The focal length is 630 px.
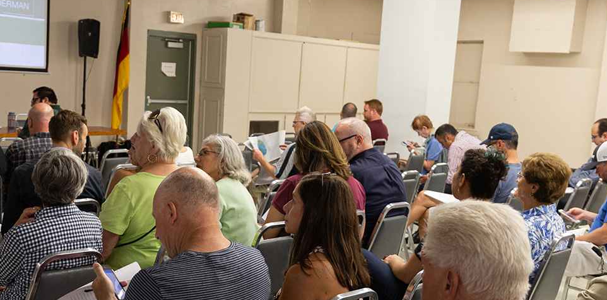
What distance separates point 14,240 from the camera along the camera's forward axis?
87.0 inches

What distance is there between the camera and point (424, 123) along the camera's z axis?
7.93 meters

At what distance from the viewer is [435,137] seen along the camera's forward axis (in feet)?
24.4

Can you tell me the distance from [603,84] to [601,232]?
902 centimetres

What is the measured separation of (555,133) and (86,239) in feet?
38.7

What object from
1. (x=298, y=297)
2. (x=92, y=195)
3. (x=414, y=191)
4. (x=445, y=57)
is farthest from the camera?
(x=445, y=57)

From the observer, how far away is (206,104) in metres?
10.9

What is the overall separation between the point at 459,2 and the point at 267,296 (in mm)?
7340

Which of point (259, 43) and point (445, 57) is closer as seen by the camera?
point (445, 57)

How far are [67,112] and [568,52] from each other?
10.7 m

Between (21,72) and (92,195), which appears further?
(21,72)

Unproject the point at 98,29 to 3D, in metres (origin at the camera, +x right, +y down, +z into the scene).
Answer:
(-3.04, -1.78, 9.19)

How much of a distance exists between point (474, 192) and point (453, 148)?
3.43 metres

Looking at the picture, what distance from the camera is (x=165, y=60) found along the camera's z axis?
10.4 meters

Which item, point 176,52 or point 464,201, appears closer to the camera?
point 464,201

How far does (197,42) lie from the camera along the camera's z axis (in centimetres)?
1069

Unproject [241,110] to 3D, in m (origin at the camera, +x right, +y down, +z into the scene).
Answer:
(-1.06, -0.67, 10.74)

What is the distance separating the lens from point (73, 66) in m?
9.35

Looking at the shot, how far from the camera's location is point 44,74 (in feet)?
29.5

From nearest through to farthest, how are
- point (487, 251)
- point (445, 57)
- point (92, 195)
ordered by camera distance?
point (487, 251) < point (92, 195) < point (445, 57)

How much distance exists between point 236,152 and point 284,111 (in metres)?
8.01

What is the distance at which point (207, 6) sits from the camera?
35.3 ft

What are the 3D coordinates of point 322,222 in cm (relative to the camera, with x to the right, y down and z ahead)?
(7, 25, 218)
